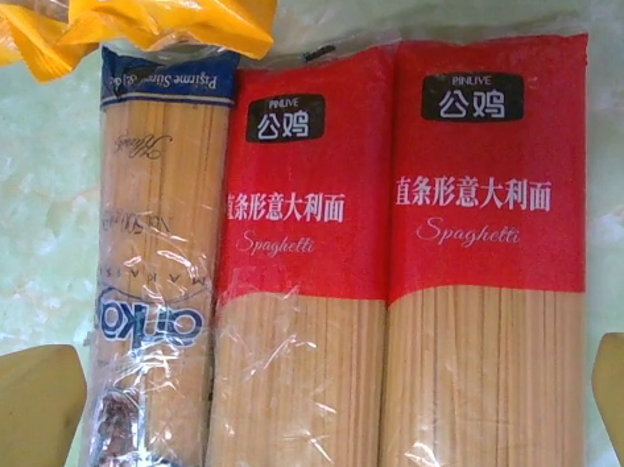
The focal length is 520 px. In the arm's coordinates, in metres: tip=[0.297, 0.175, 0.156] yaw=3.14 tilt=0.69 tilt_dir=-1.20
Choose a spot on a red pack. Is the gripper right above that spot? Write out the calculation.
Red pack: pixel (490, 115)
Where the gripper would land: (421, 310)
Error right in the picture ≈ 0.031 m
Error up in the picture ≈ 0.075 m
Picture right, in the arm's axes = (cos(yaw), sin(yaw)) = (cos(3.14), sin(3.14)) = (-1.000, 0.002)
Picture up, in the arm's axes = (-sin(yaw), cos(yaw)) = (-0.002, -1.000)
Move = error right × picture right + error up × picture up = 0.031 × (-1.000, 0.002) + 0.075 × (-0.002, -1.000) = (-0.031, -0.075) m
Target = tip + move = (0.297, 0.175) + (-0.031, -0.075) = (0.266, 0.100) m
Distance to move = √((-0.031)² + (-0.075)²) = 0.081 m
Lined up (within 0.02 m)? 0.081 ≥ 0.02, so no
